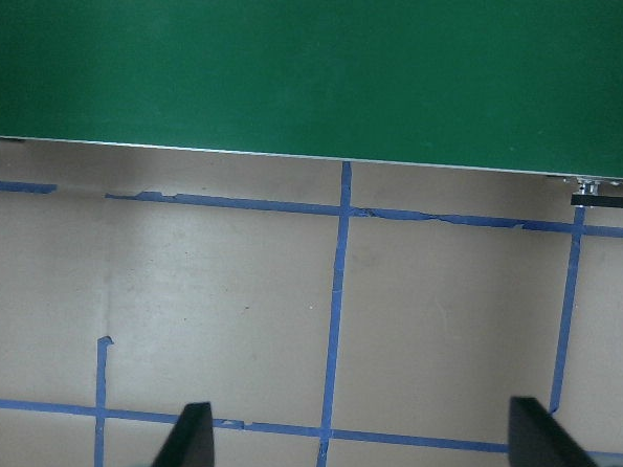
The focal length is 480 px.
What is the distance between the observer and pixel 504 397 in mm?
516

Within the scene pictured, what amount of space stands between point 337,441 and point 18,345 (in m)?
0.370

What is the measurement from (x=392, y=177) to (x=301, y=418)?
0.918 feet

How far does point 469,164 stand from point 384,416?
11.27 inches

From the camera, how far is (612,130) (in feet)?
1.348

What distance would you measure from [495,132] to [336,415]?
33.5 cm

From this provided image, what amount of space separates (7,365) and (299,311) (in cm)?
33.4

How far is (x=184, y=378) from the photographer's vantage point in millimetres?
536

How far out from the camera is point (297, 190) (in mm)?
507

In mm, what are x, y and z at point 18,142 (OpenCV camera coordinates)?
(-310, -96, 519)

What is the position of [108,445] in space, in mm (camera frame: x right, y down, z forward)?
(-229, 239, 550)

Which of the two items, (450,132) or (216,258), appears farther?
(216,258)

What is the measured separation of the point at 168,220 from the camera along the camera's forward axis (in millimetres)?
519

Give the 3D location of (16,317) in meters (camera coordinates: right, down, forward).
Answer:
(-0.326, 0.093, 0.541)

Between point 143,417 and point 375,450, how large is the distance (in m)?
0.259

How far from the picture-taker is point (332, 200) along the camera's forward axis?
50.6 centimetres

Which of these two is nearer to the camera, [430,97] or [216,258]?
[430,97]

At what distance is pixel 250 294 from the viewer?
0.522 m

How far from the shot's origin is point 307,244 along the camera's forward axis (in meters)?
0.512

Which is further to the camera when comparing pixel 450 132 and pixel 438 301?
pixel 438 301

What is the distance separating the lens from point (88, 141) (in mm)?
438
